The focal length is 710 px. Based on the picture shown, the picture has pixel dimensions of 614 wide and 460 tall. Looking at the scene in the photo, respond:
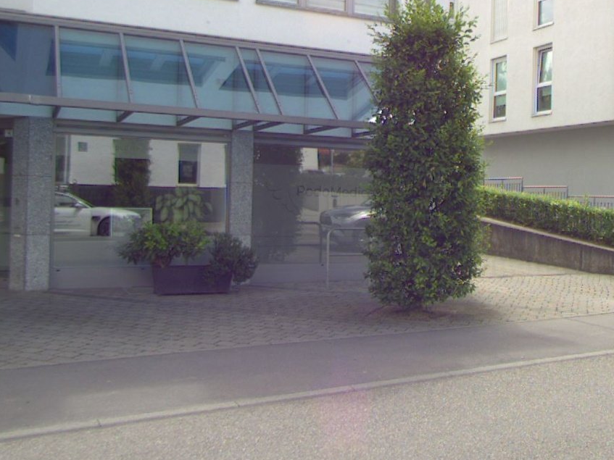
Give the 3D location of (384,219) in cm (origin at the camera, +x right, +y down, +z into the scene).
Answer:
(100, -13, 902)

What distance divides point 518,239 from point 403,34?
924cm

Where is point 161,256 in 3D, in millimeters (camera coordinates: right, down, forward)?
(-2084, 365, 10579)

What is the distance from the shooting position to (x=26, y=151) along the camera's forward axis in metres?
10.5

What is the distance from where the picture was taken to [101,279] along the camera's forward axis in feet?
36.3

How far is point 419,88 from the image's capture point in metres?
8.97

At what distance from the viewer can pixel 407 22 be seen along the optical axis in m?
9.28

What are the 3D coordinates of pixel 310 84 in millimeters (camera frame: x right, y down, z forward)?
(78, -2355, 11904)

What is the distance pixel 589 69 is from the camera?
2096 centimetres

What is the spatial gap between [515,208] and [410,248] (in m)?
12.2

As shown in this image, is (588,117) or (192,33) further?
(588,117)

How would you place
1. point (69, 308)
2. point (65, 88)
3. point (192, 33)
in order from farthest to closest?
point (192, 33) > point (65, 88) > point (69, 308)

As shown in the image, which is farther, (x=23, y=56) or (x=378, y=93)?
(x=23, y=56)

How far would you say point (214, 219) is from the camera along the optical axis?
1236 cm

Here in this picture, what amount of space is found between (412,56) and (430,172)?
152cm

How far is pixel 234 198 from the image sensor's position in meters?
11.6

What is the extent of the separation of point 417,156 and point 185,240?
360 cm

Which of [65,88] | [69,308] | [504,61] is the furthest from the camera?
[504,61]

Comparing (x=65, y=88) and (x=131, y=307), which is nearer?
(x=131, y=307)

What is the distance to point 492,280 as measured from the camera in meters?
12.2

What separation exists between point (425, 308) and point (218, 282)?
3.11 m

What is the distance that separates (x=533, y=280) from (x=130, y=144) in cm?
710

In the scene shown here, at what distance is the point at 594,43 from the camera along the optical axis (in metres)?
20.8
